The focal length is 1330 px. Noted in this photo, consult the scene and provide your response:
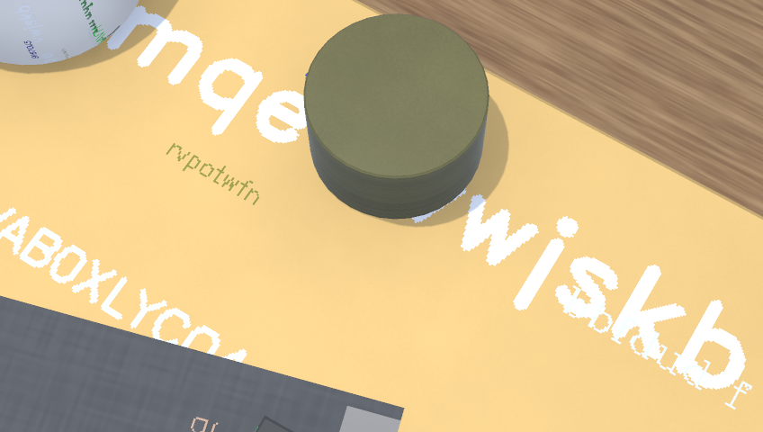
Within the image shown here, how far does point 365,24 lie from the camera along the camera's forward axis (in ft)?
1.385

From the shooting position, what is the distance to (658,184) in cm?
43.6

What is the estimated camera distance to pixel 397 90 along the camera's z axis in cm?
41.3

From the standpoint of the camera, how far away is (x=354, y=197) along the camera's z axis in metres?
0.423

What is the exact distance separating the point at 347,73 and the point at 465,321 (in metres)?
0.086

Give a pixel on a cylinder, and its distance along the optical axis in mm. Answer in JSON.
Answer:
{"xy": [396, 115], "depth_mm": 409}

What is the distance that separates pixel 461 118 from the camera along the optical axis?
1.341 feet

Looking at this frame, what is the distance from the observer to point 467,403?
1.338 ft

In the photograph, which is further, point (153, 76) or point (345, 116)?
point (153, 76)

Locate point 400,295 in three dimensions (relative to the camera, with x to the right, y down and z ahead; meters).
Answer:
(0.006, 0.025, 0.422)

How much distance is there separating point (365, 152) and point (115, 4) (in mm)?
105

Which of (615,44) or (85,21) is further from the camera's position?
(615,44)

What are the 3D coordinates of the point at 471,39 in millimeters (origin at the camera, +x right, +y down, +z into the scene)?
(92, -179, 1348)

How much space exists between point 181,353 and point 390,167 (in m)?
0.088

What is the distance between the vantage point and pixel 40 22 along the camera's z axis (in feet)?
1.399

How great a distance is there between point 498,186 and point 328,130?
6.4 centimetres

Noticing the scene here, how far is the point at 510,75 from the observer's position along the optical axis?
52.42 inches
